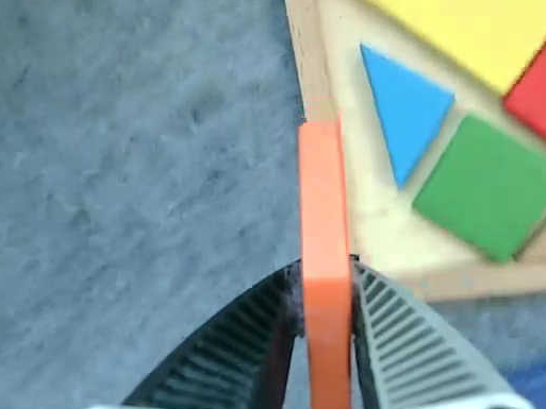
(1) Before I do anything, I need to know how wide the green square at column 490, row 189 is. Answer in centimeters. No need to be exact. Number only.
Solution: 4
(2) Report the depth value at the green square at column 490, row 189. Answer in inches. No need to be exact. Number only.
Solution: 6
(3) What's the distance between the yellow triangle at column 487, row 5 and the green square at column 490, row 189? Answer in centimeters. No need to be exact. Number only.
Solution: 6
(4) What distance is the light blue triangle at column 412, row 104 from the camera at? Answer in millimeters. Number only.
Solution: 155
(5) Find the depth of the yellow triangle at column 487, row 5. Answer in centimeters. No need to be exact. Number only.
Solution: 15
